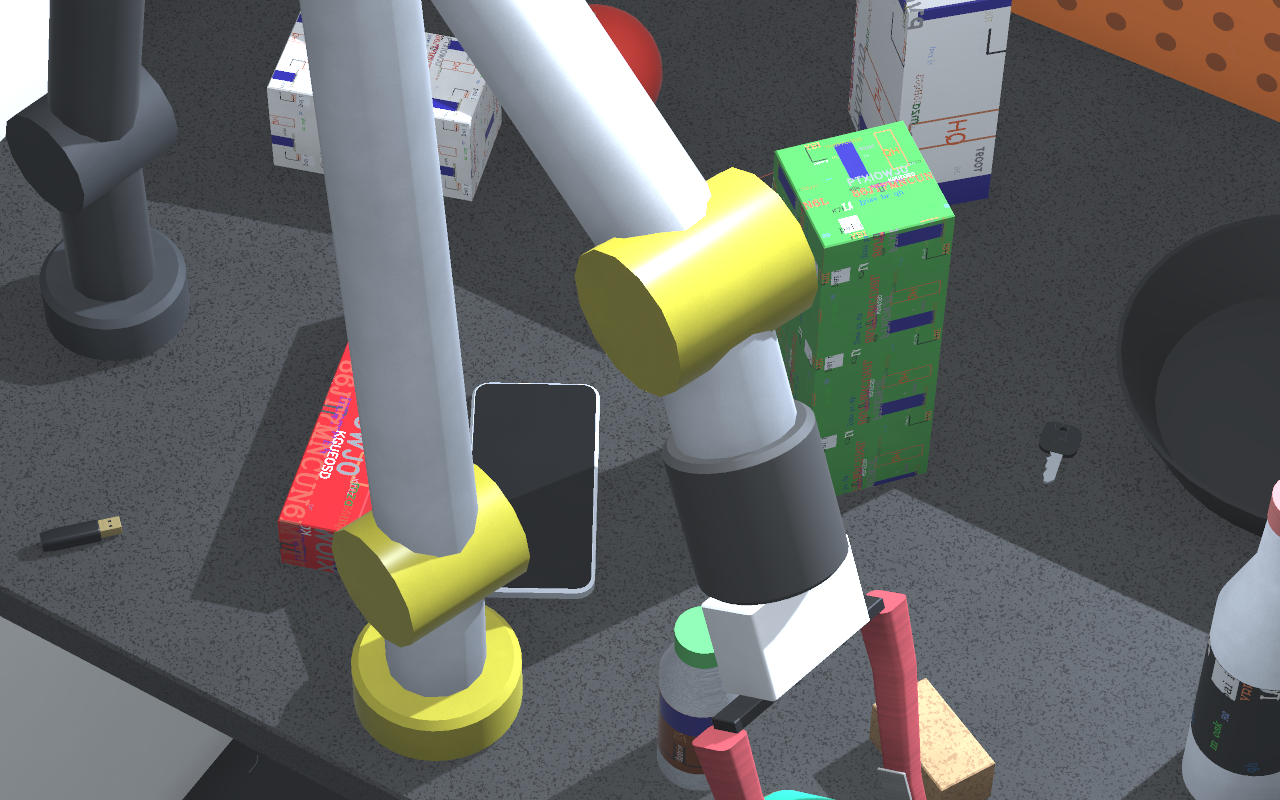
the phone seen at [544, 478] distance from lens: 6.7 ft
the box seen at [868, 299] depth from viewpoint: 6.3 ft
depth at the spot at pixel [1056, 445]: 6.8 ft
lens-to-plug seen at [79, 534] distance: 6.6 ft
